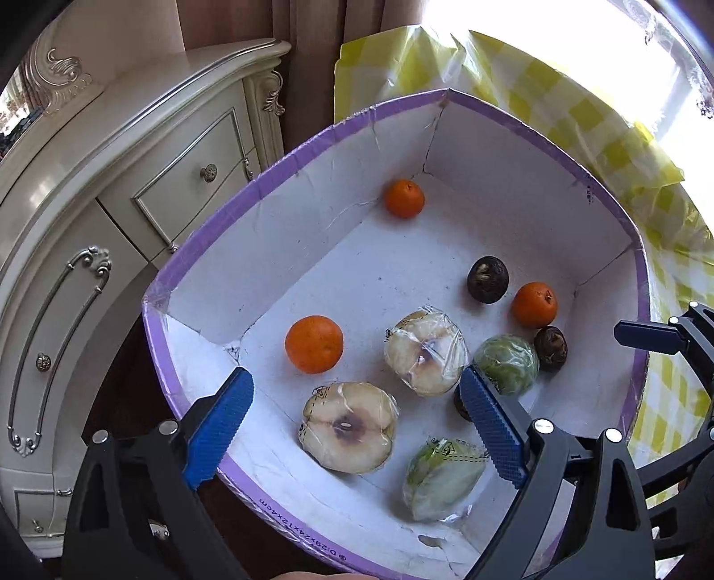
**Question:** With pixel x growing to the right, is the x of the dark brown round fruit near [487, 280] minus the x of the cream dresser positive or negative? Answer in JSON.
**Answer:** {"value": "positive"}

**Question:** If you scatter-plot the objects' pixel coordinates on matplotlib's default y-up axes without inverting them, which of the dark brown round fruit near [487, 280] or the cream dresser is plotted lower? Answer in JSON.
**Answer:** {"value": "the cream dresser"}

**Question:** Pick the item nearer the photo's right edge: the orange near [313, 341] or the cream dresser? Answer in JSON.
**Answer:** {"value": "the orange"}

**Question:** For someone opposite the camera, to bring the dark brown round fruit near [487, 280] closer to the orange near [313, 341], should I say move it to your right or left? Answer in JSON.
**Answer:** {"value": "right"}

